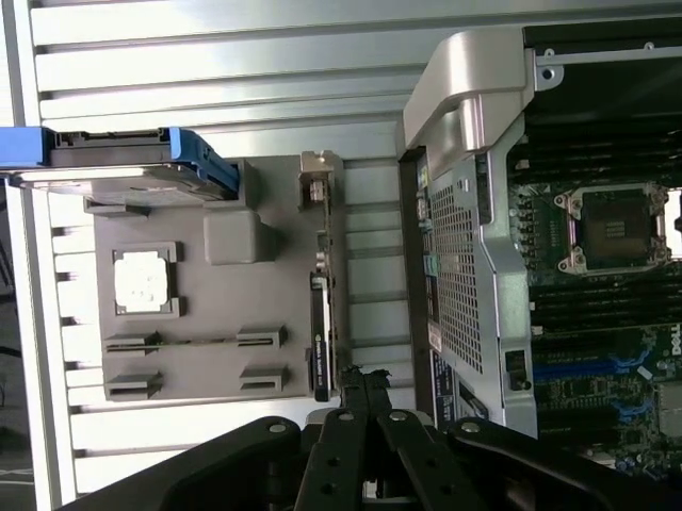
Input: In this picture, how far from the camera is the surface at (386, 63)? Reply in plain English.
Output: From where the picture was taken, the surface at (386, 63) is about 36.7 cm away.
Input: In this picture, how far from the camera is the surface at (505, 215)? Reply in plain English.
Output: From where the picture was taken, the surface at (505, 215) is about 21.9 cm away.
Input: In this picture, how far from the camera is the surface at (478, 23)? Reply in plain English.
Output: From where the picture was taken, the surface at (478, 23) is about 36.8 cm away.
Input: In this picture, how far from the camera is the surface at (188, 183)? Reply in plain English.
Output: From where the picture was taken, the surface at (188, 183) is about 24.9 cm away.
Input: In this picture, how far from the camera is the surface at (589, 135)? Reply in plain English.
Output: From where the picture was taken, the surface at (589, 135) is about 35.0 cm away.
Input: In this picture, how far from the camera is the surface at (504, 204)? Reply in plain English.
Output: From where the picture was taken, the surface at (504, 204) is about 21.9 cm away.
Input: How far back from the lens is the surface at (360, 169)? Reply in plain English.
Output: Looking through the camera, the surface at (360, 169) is about 37.0 cm away.
